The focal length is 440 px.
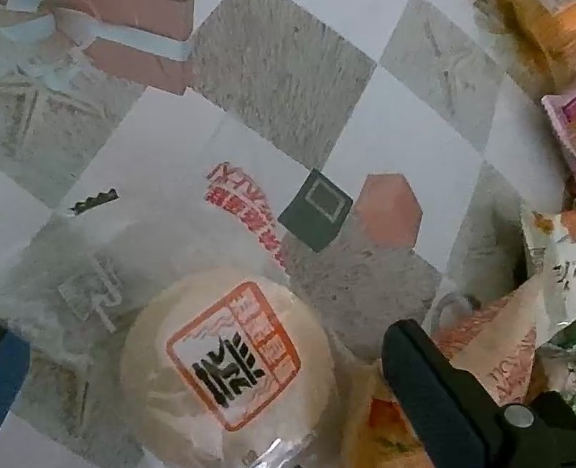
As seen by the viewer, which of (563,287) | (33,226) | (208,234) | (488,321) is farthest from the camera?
(563,287)

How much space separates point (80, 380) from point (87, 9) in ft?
0.424

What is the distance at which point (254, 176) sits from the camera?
148 millimetres

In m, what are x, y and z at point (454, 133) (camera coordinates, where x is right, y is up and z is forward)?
(0.077, 0.043, 0.186)

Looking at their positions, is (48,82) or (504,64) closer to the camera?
(48,82)

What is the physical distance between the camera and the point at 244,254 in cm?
9.8

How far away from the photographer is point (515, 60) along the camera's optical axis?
0.216m

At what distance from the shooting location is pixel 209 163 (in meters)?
0.143

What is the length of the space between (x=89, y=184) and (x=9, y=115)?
37 millimetres

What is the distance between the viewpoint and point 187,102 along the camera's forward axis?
14.3 centimetres

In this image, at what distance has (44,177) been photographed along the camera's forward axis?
0.401 ft

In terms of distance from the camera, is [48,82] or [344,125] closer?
[48,82]

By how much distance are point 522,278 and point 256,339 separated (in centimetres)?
15.4

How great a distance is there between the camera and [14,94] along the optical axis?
12.0cm

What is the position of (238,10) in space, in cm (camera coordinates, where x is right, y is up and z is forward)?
(-1.7, 8.7, 15.5)

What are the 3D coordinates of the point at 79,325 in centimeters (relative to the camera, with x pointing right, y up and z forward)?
(-6.2, -2.9, 12.1)

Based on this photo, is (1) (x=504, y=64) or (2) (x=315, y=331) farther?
(1) (x=504, y=64)

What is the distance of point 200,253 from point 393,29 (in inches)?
5.78

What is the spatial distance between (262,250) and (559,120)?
0.605ft

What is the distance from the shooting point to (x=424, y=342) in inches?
4.02

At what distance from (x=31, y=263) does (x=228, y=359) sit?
7.1cm

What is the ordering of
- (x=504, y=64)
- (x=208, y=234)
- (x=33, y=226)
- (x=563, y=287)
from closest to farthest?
1. (x=208, y=234)
2. (x=33, y=226)
3. (x=563, y=287)
4. (x=504, y=64)

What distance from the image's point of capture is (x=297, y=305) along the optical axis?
109mm
